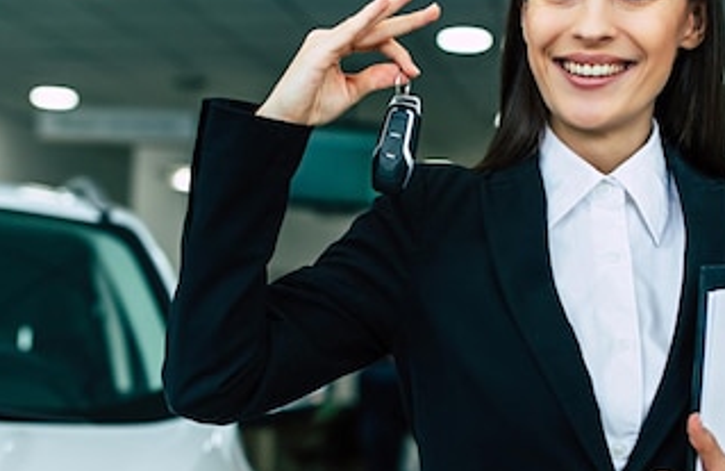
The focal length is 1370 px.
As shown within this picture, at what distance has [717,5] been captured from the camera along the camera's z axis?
1212 mm

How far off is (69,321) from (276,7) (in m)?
6.32

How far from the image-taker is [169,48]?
10281mm

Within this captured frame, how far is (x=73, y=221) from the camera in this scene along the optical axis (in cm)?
285

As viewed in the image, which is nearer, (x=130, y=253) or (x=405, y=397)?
(x=405, y=397)

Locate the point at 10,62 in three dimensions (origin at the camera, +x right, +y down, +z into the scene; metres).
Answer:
(-2.82, -1.38, 11.09)

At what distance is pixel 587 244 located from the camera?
115 cm

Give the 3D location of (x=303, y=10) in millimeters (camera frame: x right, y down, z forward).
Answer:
(-378, -1442, 8842)

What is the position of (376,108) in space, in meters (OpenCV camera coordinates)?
(0.11, -1.02, 11.07)

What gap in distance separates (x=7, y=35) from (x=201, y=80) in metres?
1.86

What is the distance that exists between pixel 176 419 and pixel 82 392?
9.5 inches

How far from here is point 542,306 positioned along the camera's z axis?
109 centimetres

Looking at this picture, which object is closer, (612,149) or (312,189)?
(612,149)

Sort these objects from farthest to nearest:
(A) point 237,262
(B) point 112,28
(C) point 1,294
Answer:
1. (B) point 112,28
2. (C) point 1,294
3. (A) point 237,262

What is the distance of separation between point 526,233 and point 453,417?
16 cm

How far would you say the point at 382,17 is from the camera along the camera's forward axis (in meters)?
1.12

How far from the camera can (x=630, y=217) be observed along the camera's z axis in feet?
3.82

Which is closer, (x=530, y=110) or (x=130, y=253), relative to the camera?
(x=530, y=110)

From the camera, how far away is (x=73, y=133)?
40.2ft

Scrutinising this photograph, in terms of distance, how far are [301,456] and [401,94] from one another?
10318mm

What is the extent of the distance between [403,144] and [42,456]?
1.13 meters

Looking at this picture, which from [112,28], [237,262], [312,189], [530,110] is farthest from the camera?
[112,28]

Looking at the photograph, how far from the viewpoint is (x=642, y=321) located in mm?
1126
